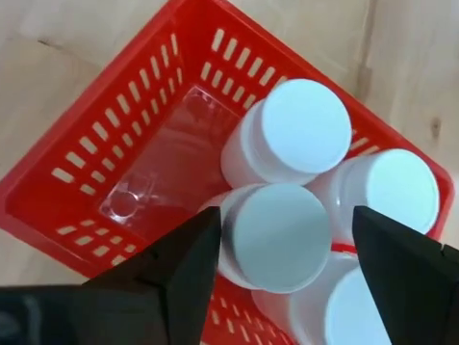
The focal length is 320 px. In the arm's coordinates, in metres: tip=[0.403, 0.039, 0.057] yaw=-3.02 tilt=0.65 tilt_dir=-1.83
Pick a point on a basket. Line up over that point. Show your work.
Basket: pixel (117, 174)
Where the gripper would land: (250, 231)
Offset right in the picture ~ -0.068 m
Offset up in the picture ~ 0.024 m
Picture right, in the arm's axes = (cos(yaw), sin(yaw)) = (cos(-3.02), sin(-3.02)) = (-0.993, -0.121)
Picture up, in the arm's axes = (-sin(yaw), cos(yaw)) = (0.121, -0.993)
Move = offset right * picture right + offset up * picture up = -0.068 * (-0.993, -0.121) + 0.024 * (0.121, -0.993) = (0.070, -0.016) m
Goal = tip + move = (0.403, 0.039) + (0.070, -0.016) = (0.473, 0.023) m
Length of the move = sqrt(0.070**2 + (-0.016)**2) = 0.072 m
Lined up already (within 0.02 m)? 0.072 >= 0.02, so no
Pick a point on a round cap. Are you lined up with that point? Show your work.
Round cap: pixel (306, 126)
Where the gripper would land: (250, 231)
Offset right in the picture ~ 0.003 m
Offset up in the picture ~ 0.034 m
Picture right, in the arm's axes = (cos(yaw), sin(yaw)) = (cos(-3.02), sin(-3.02)) = (-0.993, -0.121)
Picture up, in the arm's axes = (-sin(yaw), cos(yaw)) = (0.121, -0.993)
Move = offset right * picture right + offset up * picture up = 0.003 * (-0.993, -0.121) + 0.034 * (0.121, -0.993) = (0.001, -0.034) m
Goal = tip + move = (0.403, 0.039) + (0.001, -0.034) = (0.404, 0.005) m
Length of the move = sqrt(0.001**2 + (-0.034)**2) = 0.034 m
Lined up (within 0.02 m)? 0.034 >= 0.02, so no
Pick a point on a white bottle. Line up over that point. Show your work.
White bottle: pixel (289, 141)
Where the gripper would land: (250, 231)
Offset right in the picture ~ -0.004 m
Offset up in the picture ~ 0.028 m
Picture right, in the arm's axes = (cos(yaw), sin(yaw)) = (cos(-3.02), sin(-3.02)) = (-0.993, -0.121)
Picture up, in the arm's axes = (-sin(yaw), cos(yaw)) = (0.121, -0.993)
Move = offset right * picture right + offset up * picture up = -0.004 * (-0.993, -0.121) + 0.028 * (0.121, -0.993) = (0.007, -0.027) m
Goal = tip + move = (0.403, 0.039) + (0.007, -0.027) = (0.410, 0.012) m
Length of the move = sqrt(0.007**2 + (-0.027)**2) = 0.028 m
Lined up already (within 0.02 m)? 0.028 >= 0.02, so no
